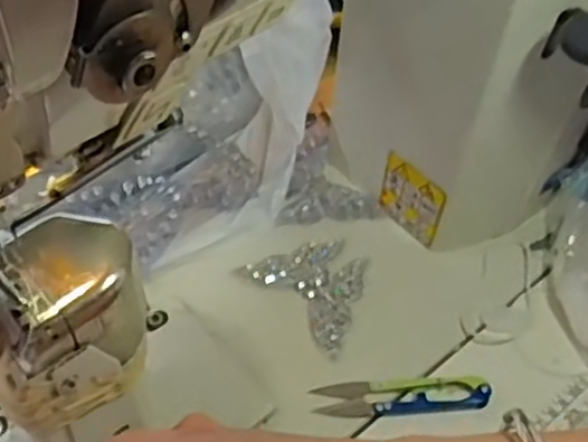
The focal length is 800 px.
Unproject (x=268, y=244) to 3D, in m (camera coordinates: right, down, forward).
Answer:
(-0.017, 0.016, 0.537)

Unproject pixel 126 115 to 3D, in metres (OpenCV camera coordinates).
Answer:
(-0.054, -0.034, 0.260)

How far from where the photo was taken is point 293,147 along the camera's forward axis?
0.560 metres

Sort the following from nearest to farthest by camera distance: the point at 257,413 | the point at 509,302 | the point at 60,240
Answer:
1. the point at 60,240
2. the point at 257,413
3. the point at 509,302

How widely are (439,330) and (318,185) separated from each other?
5.29 inches

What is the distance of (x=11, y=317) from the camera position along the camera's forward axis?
1.007 feet

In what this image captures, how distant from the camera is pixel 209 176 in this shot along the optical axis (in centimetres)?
57.2

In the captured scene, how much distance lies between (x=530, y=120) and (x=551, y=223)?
118mm

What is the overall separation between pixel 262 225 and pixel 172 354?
110 millimetres

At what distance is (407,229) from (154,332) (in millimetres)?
187

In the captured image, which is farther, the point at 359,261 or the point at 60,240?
the point at 359,261

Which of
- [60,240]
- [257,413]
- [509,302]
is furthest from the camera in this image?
[509,302]

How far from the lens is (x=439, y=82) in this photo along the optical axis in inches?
18.65

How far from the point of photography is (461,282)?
537 millimetres

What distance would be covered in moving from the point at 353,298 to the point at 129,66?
0.342m

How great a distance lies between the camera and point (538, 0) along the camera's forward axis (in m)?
0.392

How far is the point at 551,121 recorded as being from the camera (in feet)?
1.602

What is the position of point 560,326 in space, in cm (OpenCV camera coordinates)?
(16.7, 6.6, 51.4)

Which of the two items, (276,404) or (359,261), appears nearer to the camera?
(276,404)

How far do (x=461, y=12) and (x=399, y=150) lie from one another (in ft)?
0.321

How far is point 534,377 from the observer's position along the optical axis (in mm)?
492

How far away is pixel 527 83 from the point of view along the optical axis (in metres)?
0.439
